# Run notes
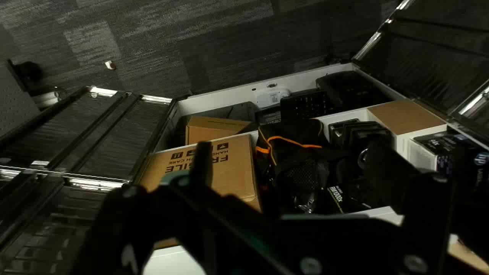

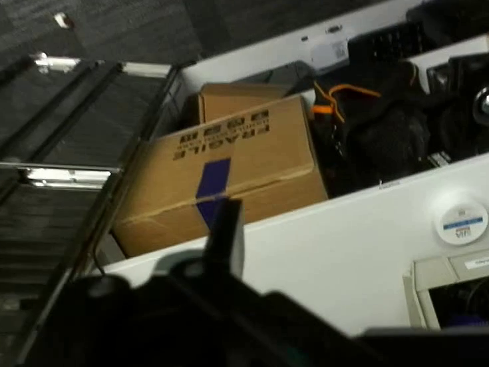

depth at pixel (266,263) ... 0.655 m
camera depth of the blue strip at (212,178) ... 0.790 m
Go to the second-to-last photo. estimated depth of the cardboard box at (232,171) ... 0.717 m
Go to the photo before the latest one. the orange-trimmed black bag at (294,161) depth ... 0.677 m
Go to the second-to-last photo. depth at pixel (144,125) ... 1.009 m
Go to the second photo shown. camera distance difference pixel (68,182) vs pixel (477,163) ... 0.257 m
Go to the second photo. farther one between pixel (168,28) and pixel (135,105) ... pixel (168,28)
